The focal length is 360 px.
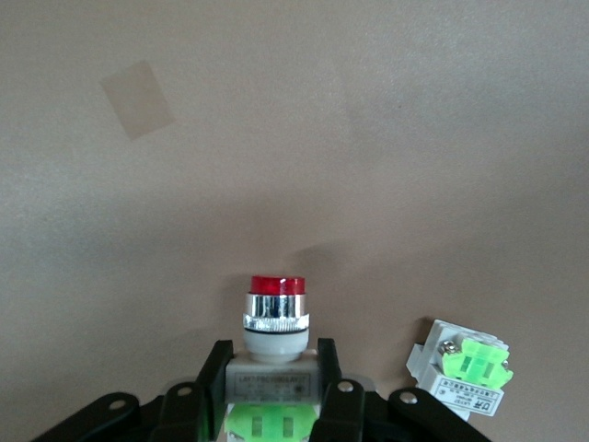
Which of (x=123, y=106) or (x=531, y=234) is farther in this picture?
(x=531, y=234)

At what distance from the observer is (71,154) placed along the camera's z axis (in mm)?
165

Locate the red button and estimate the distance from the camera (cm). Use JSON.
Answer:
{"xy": [276, 318], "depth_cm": 14.6}

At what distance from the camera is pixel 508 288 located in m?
0.193

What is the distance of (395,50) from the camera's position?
16.7 cm

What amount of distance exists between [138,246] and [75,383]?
0.083m

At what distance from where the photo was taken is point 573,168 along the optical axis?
7.22 inches

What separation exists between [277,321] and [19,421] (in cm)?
15.9

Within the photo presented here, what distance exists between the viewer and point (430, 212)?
0.182 metres

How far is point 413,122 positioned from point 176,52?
116mm

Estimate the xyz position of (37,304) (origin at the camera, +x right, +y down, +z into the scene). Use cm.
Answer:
(-13.0, 4.0, 17.7)

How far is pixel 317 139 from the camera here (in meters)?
0.172

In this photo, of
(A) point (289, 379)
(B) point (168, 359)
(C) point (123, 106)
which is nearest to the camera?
(A) point (289, 379)

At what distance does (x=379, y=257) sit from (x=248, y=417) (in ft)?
0.317

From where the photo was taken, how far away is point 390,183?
7.01 inches

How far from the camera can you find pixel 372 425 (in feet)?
0.345

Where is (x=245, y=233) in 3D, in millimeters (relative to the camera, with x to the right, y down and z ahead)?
(-26, 4, 178)

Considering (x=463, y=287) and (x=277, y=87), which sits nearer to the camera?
(x=277, y=87)
